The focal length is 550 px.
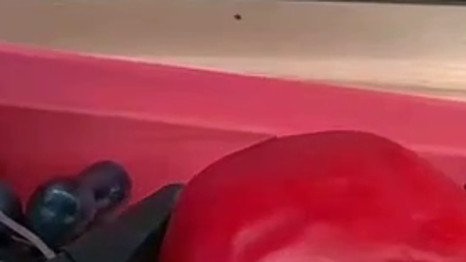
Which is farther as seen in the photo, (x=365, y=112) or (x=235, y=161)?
(x=365, y=112)

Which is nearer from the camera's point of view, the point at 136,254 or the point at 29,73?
the point at 136,254

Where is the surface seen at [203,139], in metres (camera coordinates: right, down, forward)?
(-0.010, 0.003, 0.197)

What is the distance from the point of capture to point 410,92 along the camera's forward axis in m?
0.201

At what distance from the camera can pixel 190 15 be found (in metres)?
0.201

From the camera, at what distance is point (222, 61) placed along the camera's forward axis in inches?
7.88

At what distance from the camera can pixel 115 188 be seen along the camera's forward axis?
0.571ft

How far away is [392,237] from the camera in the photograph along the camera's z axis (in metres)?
0.072

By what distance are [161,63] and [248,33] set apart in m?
0.038

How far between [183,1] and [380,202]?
0.469 ft

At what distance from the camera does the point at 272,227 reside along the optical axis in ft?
0.241

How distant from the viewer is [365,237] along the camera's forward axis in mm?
72

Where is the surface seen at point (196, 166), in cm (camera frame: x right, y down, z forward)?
(-1.2, 1.2, 19.6)

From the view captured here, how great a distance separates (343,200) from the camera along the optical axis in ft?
0.249

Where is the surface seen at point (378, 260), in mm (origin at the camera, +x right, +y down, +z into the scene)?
(19, 17, 70)

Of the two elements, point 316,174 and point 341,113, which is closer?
point 316,174

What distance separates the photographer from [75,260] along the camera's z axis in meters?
0.074

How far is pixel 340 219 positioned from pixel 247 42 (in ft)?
0.443

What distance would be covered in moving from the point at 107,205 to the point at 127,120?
1.34 inches
